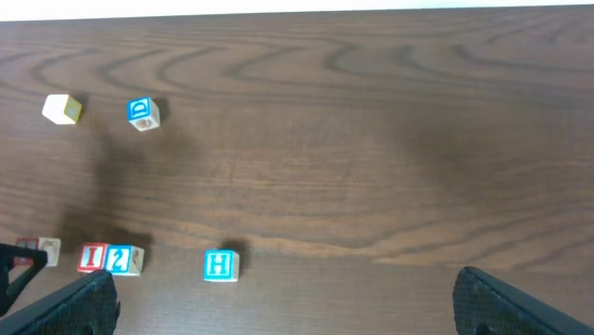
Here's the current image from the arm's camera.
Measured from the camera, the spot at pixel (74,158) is 44.9 cm away.
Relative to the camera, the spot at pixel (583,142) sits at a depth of 41.2 cm.
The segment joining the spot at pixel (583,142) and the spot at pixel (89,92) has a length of 63.5 cm.
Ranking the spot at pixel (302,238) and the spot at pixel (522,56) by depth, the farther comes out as the spot at pixel (522,56).
